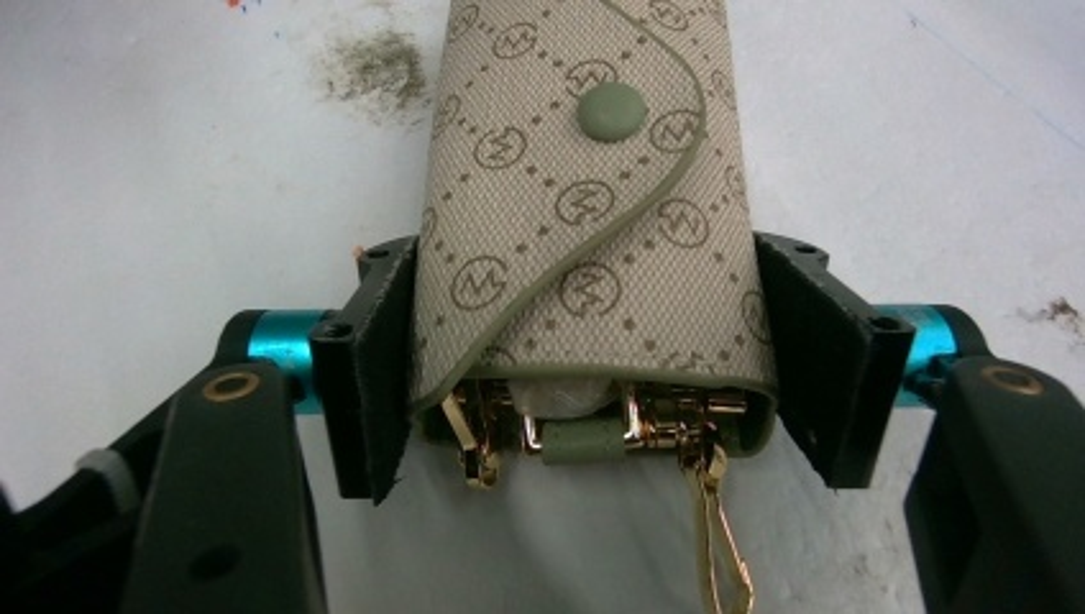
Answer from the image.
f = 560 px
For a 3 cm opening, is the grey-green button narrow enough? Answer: yes
